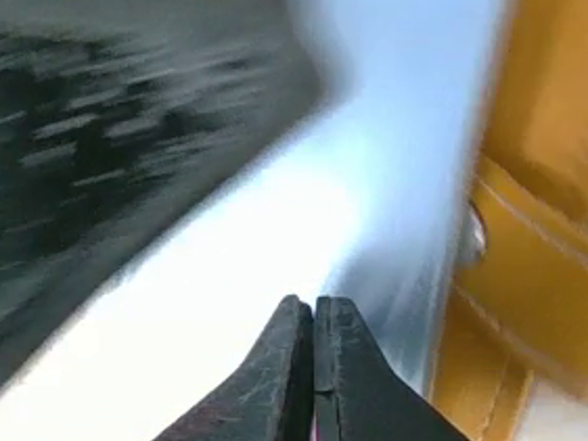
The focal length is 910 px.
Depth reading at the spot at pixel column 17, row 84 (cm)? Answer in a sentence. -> The spot at pixel column 17, row 84 sits 7.8 centimetres from the camera.
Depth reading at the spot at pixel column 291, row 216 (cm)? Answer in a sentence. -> The spot at pixel column 291, row 216 sits 15.5 centimetres from the camera.
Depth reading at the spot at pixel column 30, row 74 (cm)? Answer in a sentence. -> The spot at pixel column 30, row 74 sits 7.8 centimetres from the camera.
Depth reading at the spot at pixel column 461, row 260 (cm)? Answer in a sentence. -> The spot at pixel column 461, row 260 sits 13.8 centimetres from the camera.
